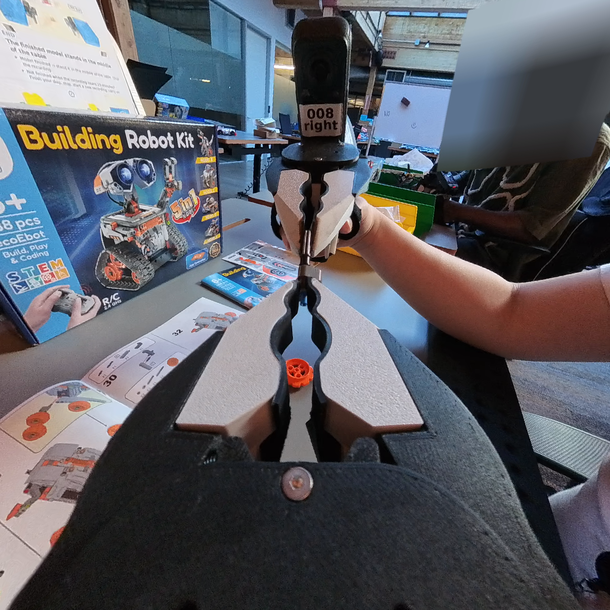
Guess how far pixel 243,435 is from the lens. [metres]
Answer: That's 0.067 m.
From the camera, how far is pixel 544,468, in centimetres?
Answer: I'd say 96.8 cm.
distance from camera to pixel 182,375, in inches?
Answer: The camera is 3.1 in from pixel 182,375.
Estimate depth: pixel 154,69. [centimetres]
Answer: About 151.6 cm from the camera.
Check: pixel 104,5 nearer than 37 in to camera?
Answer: No.
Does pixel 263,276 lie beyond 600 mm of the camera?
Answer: No.
